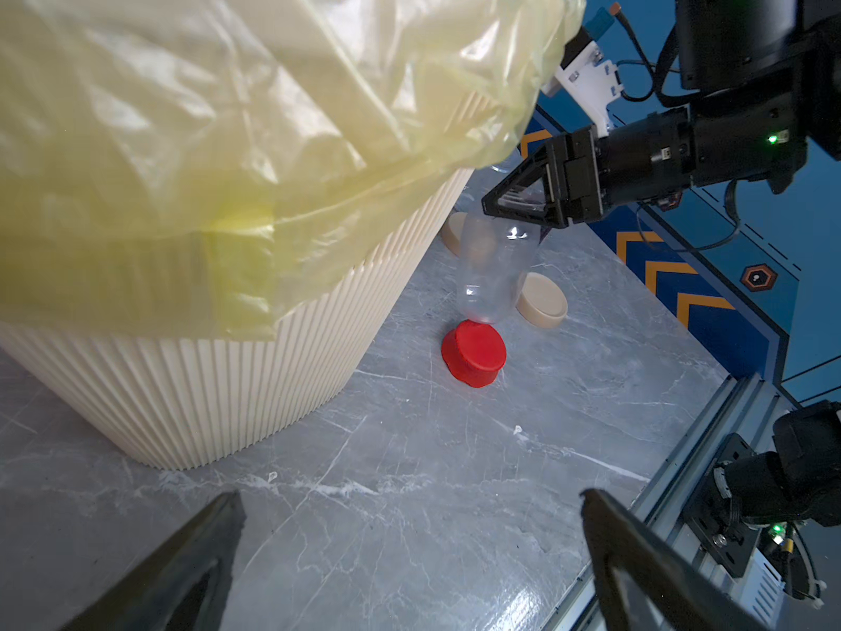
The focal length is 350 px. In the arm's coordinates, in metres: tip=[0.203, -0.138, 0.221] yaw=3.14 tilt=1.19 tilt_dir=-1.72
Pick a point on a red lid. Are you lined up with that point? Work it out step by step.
Red lid: at (473, 349)
Going straight down, the gripper lands at: (309, 580)
Gap right in the image ≈ 0.134 m
Gap up in the image ≈ 0.192 m
Image right, in the arm's axes = (cos(yaw), sin(yaw)) = (cos(3.14), sin(3.14)) = (-1.000, 0.002)
Image up, in the arm's axes = (-sin(yaw), cos(yaw)) = (-0.002, -1.000)
Move = gap right · image right + gap up · image up = 0.134 · (-1.000, 0.002) + 0.192 · (-0.002, -1.000) = (-0.134, -0.192) m
New position = tip + move = (0.203, -0.138) + (-0.134, -0.192) = (0.069, -0.330) m
Length of the move = √((-0.134)² + (-0.192)²) = 0.234 m
Lined up (within 0.02 m)? 0.234 ≥ 0.02, so no
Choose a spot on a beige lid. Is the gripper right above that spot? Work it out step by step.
Beige lid: at (543, 301)
Going straight down, the gripper lands at: (309, 580)
Gap right in the image ≈ 0.258 m
Gap up in the image ≈ 0.299 m
Image right, in the arm's axes = (cos(yaw), sin(yaw)) = (cos(3.14), sin(3.14)) = (-1.000, 0.002)
Image up, in the arm's axes = (-sin(yaw), cos(yaw)) = (-0.002, -1.000)
Move = gap right · image right + gap up · image up = 0.258 · (-1.000, 0.002) + 0.299 · (-0.002, -1.000) = (-0.259, -0.298) m
New position = tip + move = (0.203, -0.138) + (-0.259, -0.298) = (-0.056, -0.436) m
Length of the move = √((-0.259)² + (-0.298)²) = 0.395 m
Lined up (within 0.02 m)? 0.395 ≥ 0.02, so no
